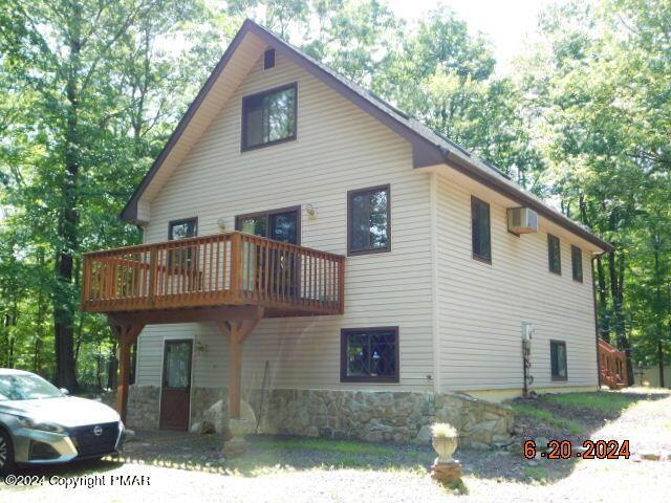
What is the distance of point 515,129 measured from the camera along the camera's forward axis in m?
32.9

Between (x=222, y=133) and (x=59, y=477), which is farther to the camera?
(x=222, y=133)

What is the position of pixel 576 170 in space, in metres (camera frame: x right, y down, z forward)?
(8.74, -2.95, 23.70)

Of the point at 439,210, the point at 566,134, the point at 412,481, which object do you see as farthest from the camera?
the point at 566,134

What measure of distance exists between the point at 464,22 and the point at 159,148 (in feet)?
60.6

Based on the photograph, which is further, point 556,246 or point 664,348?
point 664,348

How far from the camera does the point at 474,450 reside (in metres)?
11.5

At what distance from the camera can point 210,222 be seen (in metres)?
16.1

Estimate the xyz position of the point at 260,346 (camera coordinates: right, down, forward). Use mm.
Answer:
(-1693, 2142, 14734)

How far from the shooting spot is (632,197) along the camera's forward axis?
2202 centimetres

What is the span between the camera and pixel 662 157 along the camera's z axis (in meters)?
21.5

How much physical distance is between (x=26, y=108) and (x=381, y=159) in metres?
13.2

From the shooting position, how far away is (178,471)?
32.0 ft

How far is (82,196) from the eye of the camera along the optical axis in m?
20.8

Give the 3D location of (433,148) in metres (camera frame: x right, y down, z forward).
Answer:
(1.82, -1.91, 12.09)

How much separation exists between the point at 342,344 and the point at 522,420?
150 inches

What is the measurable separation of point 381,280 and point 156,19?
16.4m

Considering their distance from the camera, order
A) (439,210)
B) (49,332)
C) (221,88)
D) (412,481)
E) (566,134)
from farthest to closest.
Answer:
(49,332), (566,134), (221,88), (439,210), (412,481)

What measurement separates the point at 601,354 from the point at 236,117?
1529 centimetres

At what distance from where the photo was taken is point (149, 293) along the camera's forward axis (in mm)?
12492

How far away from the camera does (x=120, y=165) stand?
20.9m

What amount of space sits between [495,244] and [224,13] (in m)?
19.5
